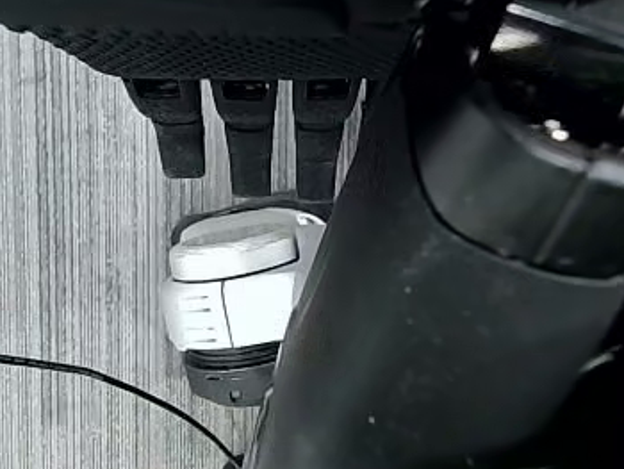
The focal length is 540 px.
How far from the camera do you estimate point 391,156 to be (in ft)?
0.204

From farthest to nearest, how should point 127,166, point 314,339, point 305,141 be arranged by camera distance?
1. point 127,166
2. point 305,141
3. point 314,339

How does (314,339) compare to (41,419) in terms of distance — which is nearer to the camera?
(314,339)

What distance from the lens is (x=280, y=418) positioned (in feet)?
0.293

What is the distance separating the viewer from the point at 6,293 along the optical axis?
23.06 inches

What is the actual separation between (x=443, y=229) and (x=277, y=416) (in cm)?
4.8

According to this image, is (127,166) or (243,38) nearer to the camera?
(243,38)

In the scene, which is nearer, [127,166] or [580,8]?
[580,8]

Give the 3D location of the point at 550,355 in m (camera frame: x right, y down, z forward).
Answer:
(0.027, 0.014, 0.064)

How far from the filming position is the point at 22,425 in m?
0.610

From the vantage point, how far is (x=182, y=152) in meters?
0.160

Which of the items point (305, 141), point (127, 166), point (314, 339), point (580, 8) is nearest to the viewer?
point (580, 8)

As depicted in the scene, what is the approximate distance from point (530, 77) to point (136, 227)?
59.8cm

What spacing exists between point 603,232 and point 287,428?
0.181ft

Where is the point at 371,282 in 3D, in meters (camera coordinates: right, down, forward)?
(0.007, 0.006, 0.068)

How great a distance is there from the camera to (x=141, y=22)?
0.204ft

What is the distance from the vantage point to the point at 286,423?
88 mm

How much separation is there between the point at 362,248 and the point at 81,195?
588 mm

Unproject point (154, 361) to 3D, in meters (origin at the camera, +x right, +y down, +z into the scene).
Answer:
(-0.183, 0.145, 0.639)

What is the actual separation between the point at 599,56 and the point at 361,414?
0.173 feet

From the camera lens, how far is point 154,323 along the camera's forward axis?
633 millimetres

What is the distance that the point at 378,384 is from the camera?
73 mm

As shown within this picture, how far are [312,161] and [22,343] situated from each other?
1.832 ft
